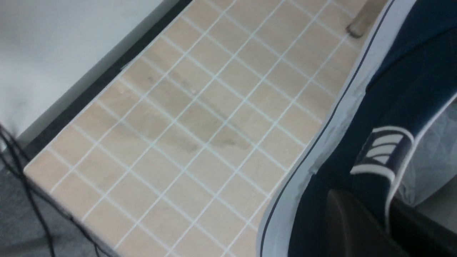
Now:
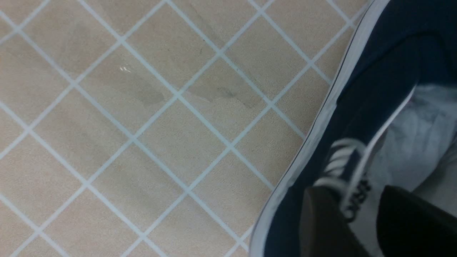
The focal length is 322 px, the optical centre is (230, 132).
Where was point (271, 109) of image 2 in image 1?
[256, 149]
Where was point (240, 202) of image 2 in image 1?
[243, 202]
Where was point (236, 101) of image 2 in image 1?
[236, 146]
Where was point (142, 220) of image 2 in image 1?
[191, 215]
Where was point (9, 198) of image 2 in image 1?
[120, 208]
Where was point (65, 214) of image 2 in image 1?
[150, 214]
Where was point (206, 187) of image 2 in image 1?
[224, 195]
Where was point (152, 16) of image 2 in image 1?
[189, 106]
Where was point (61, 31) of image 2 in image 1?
[143, 118]
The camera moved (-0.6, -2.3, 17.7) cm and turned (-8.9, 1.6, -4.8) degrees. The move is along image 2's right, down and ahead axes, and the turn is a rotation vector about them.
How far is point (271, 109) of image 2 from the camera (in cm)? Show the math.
Same point in image 1: (256, 149)
Lens distortion: small
Corrected for the turn = (256, 149) rotated by (8.9, -1.6, 4.8) degrees = (248, 101)
Shift in x = 248 - 271 = -23 px
Pixels from centre = 248 - 230 = 18 px
Depth = (focal length * move right - pixels from centre * move ahead) / shift = (322 * (-0.6) - 18 * 17.7) / (-23) = (-193.2 - 318.6) / (-23) = -511.8 / (-23) = 22.3 cm
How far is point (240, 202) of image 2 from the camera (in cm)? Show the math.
Same point in image 1: (243, 202)
Lens distortion: small
Corrected for the turn = (243, 202) rotated by (8.9, -1.6, 4.8) degrees = (230, 151)
Shift in y = 151 - 202 = -51 px
Pixels from centre = 151 - 132 = 19 px
Depth = (focal length * move down - pixels from centre * move ahead) / shift = (322 * (-2.3) - 19 * 17.7) / (-51) = (-740.6 - 336.3) / (-51) = -1076.9 / (-51) = 21.1 cm
